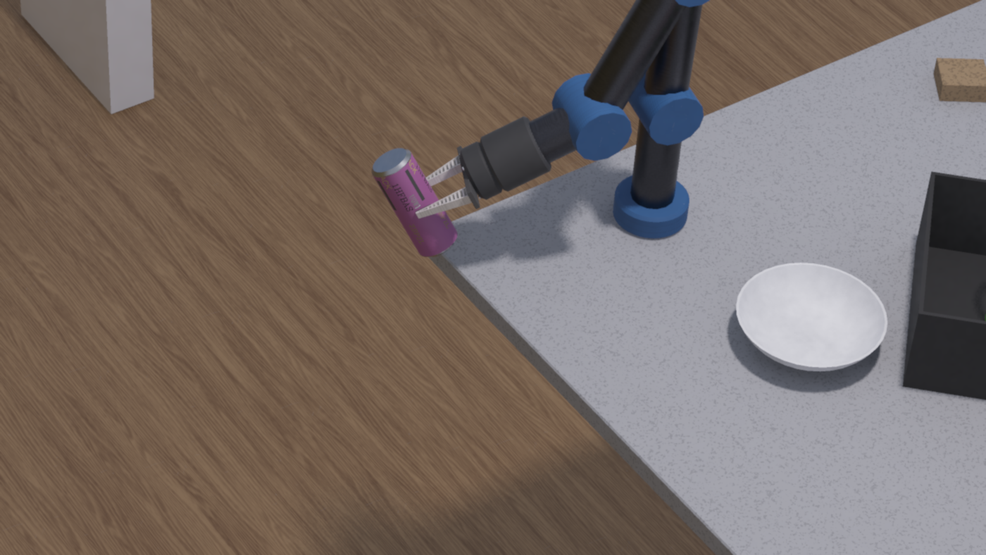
The point at (562, 73) is it farther from camera than the can near (412, 198)?
[1] No
[2] Yes
Answer: [2] Yes
Estimate how far from the lens the box near (960, 79) is.
[1] 14.70 metres
[2] 3.74 metres
[3] 29.14 metres
[4] 7.42 metres
Answer: [2] 3.74 metres
From where the camera stands, is the point at (563, 74) or the point at (965, 272) closer?
[1] the point at (965, 272)
[2] the point at (563, 74)
Answer: [1] the point at (965, 272)
please estimate depth for the bowl near (811, 316)
[1] 3.43 metres
[2] 5.81 metres
Answer: [1] 3.43 metres
What's the 3D distance the box near (960, 79) to the can near (412, 198)?
[1] 0.83 metres
[2] 0.50 metres
Answer: [1] 0.83 metres
How far does the camera sit from the point at (770, 420)?
[1] 2.21 metres
[2] 3.30 metres
[3] 1.48 metres
Answer: [2] 3.30 metres
